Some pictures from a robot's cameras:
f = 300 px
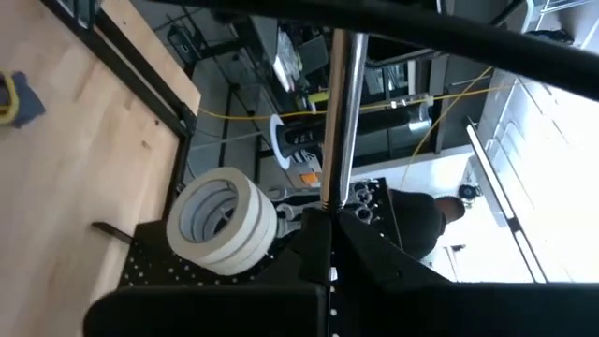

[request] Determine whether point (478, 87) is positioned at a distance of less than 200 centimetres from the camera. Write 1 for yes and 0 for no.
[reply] 0
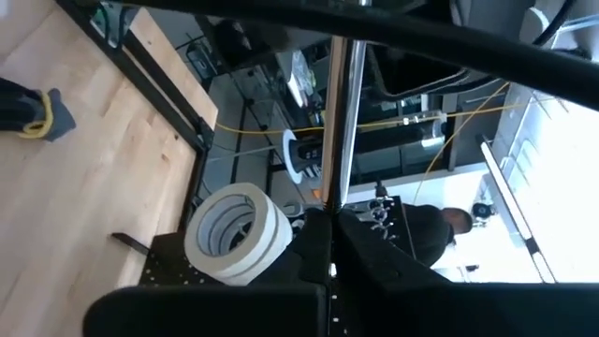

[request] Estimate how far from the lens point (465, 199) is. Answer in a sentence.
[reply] The range from the camera to point (465, 199) is 443.8 centimetres.
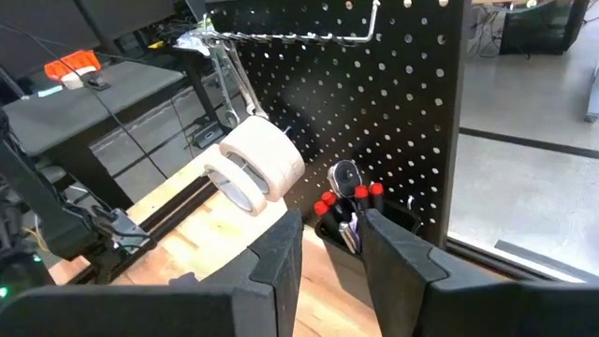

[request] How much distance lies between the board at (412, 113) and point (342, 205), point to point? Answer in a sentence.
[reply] The distance of the board at (412, 113) from point (342, 205) is about 13.2 centimetres.
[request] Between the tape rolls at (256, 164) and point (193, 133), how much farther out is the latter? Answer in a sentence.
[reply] The camera's distance to point (193, 133) is greater than its distance to the tape rolls at (256, 164) by 239.8 centimetres.
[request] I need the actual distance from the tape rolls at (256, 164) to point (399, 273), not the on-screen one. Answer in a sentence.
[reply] Point (399, 273) lies at a distance from the tape rolls at (256, 164) of about 31.7 centimetres.
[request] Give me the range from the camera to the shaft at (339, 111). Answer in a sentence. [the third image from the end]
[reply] The shaft at (339, 111) is at a depth of 9.0 centimetres.
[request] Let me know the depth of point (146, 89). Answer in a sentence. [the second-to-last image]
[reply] The estimated depth of point (146, 89) from the camera is 58.9 centimetres.
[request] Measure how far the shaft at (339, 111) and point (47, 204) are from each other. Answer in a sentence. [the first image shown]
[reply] The direct distance between the shaft at (339, 111) and point (47, 204) works out to 46.4 centimetres.
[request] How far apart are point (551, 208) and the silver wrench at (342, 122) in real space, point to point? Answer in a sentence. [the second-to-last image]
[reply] The straight-line distance between point (551, 208) and the silver wrench at (342, 122) is 418.1 centimetres.
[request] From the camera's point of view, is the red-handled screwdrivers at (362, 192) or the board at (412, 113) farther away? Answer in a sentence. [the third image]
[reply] Between the board at (412, 113) and the red-handled screwdrivers at (362, 192), the more distant from the lens is the red-handled screwdrivers.
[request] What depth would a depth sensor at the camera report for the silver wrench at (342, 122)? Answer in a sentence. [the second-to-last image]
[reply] The estimated depth of the silver wrench at (342, 122) from the camera is 9.5 centimetres.
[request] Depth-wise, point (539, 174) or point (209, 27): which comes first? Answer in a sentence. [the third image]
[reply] Between point (539, 174) and point (209, 27), the one closer to the camera is point (209, 27).
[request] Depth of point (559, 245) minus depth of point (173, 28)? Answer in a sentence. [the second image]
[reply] The depth gap between point (173, 28) and the farther point (559, 245) is 91.1 centimetres.
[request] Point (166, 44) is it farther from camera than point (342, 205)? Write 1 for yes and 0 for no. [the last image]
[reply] 1
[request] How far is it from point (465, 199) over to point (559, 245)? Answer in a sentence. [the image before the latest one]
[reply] Point (465, 199) and point (559, 245) are 136.9 centimetres apart.
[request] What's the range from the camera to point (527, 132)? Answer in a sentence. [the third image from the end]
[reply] The image puts point (527, 132) at a depth of 343.1 centimetres.
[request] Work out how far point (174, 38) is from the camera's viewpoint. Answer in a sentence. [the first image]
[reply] Seen from the camera, point (174, 38) lies at a depth of 227.4 centimetres.
